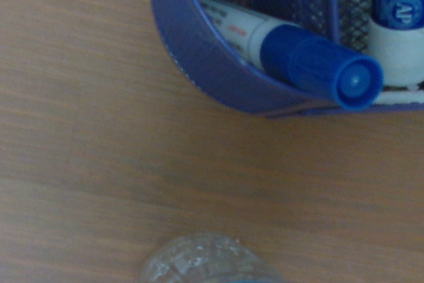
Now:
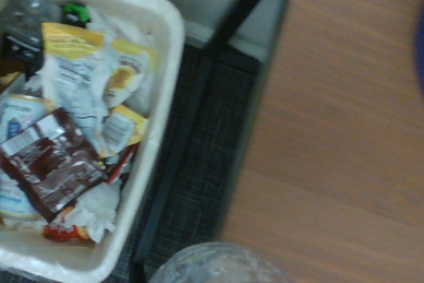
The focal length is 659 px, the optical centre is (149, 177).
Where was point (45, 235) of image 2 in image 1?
out of view
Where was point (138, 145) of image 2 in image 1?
hidden
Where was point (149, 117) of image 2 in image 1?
hidden
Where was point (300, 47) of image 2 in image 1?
[13, 15]
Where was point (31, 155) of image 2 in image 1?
out of view
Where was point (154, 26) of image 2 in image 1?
hidden
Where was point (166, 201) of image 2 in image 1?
hidden
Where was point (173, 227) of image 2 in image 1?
hidden
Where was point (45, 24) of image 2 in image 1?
out of view
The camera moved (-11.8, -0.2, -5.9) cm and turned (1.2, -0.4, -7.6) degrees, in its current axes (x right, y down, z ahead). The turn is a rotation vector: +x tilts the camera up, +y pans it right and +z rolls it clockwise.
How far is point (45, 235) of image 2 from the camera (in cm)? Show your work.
In image 1: out of view, so can't triangulate
Depth ≈ 76.6 cm
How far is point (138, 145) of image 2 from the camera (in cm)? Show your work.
In image 1: hidden, so can't triangulate
Depth ≈ 74.5 cm
